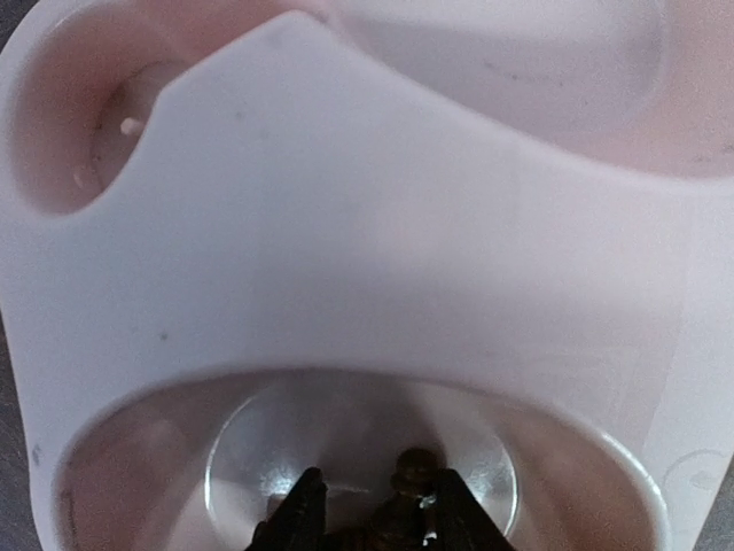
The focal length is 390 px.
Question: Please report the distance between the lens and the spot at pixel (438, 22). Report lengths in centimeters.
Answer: approximately 7.7 centimeters

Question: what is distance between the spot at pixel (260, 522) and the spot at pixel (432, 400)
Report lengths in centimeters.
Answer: approximately 6.3 centimeters

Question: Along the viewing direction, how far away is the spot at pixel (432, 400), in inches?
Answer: approximately 3.5 inches

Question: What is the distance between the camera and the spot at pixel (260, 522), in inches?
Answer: approximately 3.7 inches

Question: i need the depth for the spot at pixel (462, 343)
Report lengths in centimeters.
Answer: approximately 4.1 centimeters

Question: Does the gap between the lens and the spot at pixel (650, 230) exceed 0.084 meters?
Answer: no

